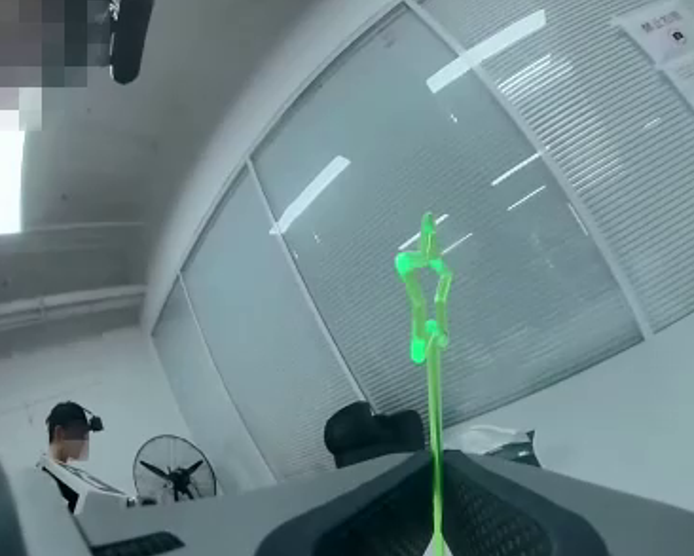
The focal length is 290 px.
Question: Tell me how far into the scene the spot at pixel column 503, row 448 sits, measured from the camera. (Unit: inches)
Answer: 17.1 in

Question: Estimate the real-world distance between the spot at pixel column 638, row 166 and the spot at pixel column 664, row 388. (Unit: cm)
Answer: 66.8 cm

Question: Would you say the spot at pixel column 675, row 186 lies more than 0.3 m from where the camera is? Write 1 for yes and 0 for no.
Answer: 1

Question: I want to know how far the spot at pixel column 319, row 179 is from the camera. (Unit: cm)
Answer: 130.8 cm

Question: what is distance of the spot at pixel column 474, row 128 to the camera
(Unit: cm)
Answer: 87.9 cm

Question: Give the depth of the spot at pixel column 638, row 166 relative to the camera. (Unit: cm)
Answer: 55.1 cm

